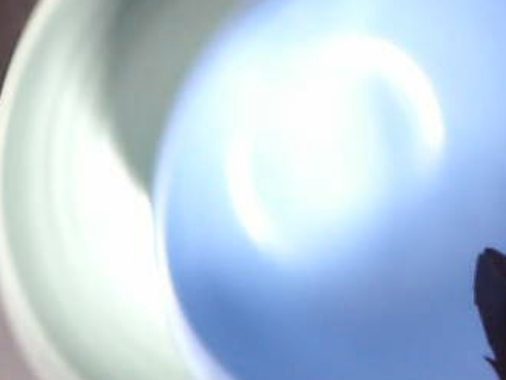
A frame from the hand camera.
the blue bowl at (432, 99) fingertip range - 12.2 centimeters
